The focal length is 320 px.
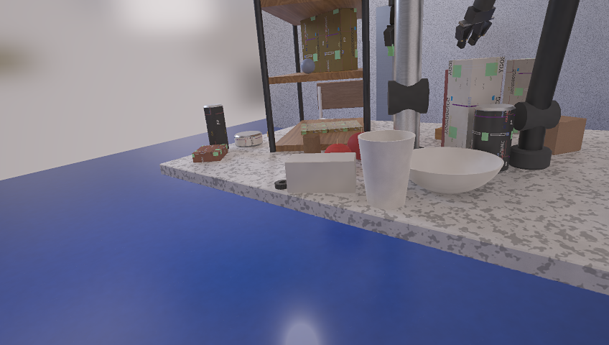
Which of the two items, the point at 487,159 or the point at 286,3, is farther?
the point at 286,3

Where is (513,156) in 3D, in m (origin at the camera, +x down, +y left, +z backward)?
(-0.031, -0.403, -0.624)

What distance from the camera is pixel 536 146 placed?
605 millimetres

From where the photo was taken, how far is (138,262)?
184.5 centimetres

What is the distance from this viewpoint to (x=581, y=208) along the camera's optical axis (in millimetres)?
453

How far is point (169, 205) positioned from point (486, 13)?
249.9cm

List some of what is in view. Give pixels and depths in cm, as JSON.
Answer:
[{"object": "bowl", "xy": [452, 165], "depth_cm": 61.1}, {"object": "cylinder", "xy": [312, 144], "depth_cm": 80.6}, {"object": "can", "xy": [215, 124], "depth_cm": 90.2}]

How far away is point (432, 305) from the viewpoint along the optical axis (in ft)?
4.462

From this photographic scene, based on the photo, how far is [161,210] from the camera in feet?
8.333

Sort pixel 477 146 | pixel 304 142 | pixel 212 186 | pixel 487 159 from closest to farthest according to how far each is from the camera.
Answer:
pixel 487 159, pixel 477 146, pixel 212 186, pixel 304 142

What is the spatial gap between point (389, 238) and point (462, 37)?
1.294 m

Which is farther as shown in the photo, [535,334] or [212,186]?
[535,334]

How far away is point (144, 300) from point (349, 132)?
127.0 centimetres

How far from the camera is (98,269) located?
5.923ft

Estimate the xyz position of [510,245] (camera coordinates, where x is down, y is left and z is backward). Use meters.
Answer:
(0.085, -0.241, -0.379)

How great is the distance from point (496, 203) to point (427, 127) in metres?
0.605

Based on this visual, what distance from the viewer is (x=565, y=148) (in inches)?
27.00

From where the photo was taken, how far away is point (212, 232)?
2.130 meters
